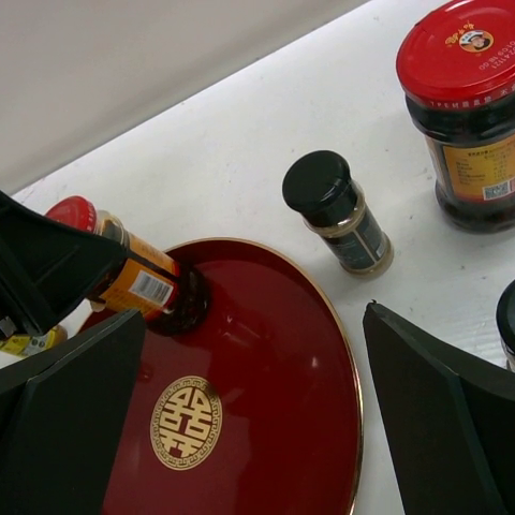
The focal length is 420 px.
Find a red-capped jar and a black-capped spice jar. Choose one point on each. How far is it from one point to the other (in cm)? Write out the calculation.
Red-capped jar: pixel (168, 290), depth ≈ 32.7 cm
Black-capped spice jar: pixel (321, 190), depth ≈ 23.3 cm
Difference across the image ≈ 12.2 cm
Depth difference = 32.7 - 23.3 = 9.4 cm
Total distance = √(difference across the image² + depth difference²) = √(12.2² + 9.4²) = 15.4 cm
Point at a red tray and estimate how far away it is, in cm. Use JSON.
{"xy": [241, 424], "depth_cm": 30.7}
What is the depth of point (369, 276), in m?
0.31
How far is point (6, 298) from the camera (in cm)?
20.5
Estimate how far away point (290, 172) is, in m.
0.25
